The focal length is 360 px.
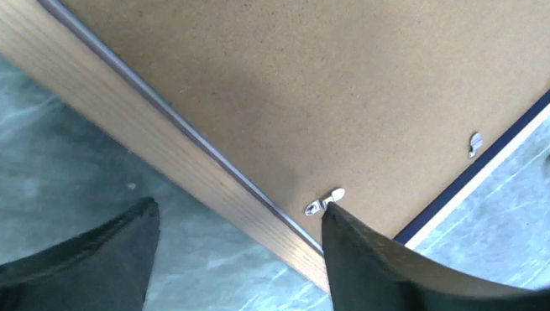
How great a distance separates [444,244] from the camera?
339mm

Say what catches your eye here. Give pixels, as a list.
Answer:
- small metal clip [324, 203]

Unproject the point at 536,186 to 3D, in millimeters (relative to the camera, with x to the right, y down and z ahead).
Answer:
(276, 33, 395)

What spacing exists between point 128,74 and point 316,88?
75 millimetres

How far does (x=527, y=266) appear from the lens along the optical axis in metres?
0.564

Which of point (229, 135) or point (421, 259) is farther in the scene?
point (229, 135)

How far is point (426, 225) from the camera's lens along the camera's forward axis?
25.9 centimetres

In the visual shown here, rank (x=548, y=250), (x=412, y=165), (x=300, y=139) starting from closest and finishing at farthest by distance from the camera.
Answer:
(x=300, y=139) → (x=412, y=165) → (x=548, y=250)

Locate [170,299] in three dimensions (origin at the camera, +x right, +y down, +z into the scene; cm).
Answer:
(-5.4, 7.5, 18.2)

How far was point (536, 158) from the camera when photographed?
0.351 metres

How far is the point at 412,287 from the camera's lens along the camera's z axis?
2.71 inches

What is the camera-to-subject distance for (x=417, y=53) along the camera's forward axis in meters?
0.172

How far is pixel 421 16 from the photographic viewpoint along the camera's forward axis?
0.162 meters

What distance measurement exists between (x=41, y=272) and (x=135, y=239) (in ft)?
0.165

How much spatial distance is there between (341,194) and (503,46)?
0.402ft

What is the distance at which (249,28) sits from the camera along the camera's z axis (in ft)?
0.406

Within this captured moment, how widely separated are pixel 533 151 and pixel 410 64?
24.0cm

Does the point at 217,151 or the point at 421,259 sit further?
the point at 217,151
